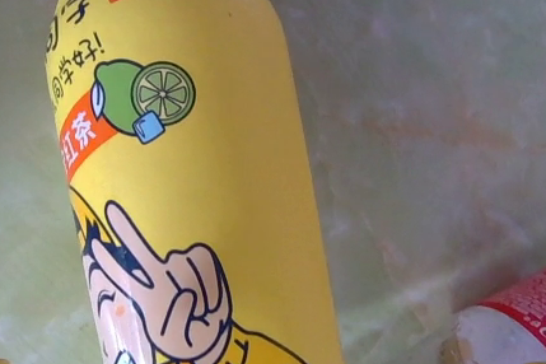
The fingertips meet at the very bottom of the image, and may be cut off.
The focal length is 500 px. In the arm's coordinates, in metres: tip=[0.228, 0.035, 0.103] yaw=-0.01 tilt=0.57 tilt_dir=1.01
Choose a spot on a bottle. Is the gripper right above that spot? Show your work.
Bottle: pixel (172, 85)
Where the gripper would land: (238, 329)
Offset right in the image ≈ -0.015 m
Offset up in the image ≈ 0.054 m
Image right, in the arm's axes = (cos(yaw), sin(yaw)) = (cos(-0.01), sin(-0.01)) = (1.000, -0.010)
Image up, in the arm's axes = (-sin(yaw), cos(yaw)) = (0.010, 1.000)
Move = offset right × image right + offset up × image up = -0.015 × (1.000, -0.010) + 0.054 × (0.010, 1.000) = (-0.014, 0.054) m
New position = tip + move = (0.228, 0.035) + (-0.014, 0.054) = (0.214, 0.089) m
Length of the move = √((-0.014)² + 0.054²) = 0.056 m
Lined up (within 0.02 m)? 0.056 ≥ 0.02, so no
